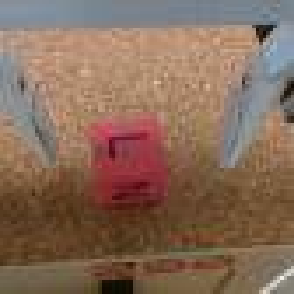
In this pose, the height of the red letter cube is 0.035 m.
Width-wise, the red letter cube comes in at 0.033 m.
